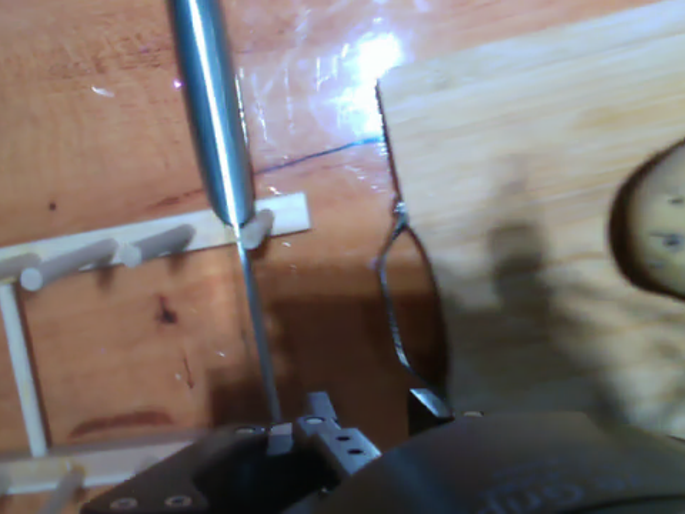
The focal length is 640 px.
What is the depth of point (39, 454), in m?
0.360
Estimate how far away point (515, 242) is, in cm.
31.9
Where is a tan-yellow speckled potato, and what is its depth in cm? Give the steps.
Pixel: (667, 202)
Opposite edges: (666, 156), (666, 289)
Size in pixels = 289 − 156 = 133 px
Actual size ≈ 5.8 cm
Depth = focal length × actual size / size in pixels = 640 × 5.8 / 133 = 27.9 cm
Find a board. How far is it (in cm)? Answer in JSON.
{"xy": [530, 119], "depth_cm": 31.3}
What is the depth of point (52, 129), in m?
0.354
